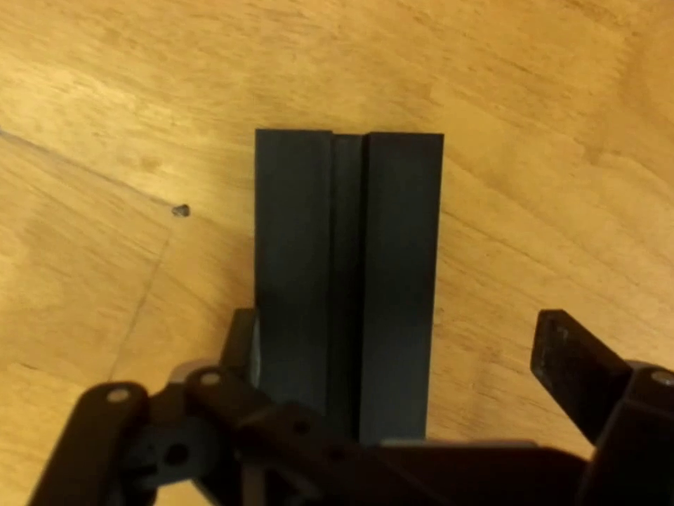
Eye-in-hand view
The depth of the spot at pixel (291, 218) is 177 millimeters.
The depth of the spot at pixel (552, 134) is 202 millimeters.
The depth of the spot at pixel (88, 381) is 187 millimeters.
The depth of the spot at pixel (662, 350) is 228 millimeters.
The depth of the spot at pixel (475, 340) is 213 millimeters.
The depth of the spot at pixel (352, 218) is 190 millimeters.
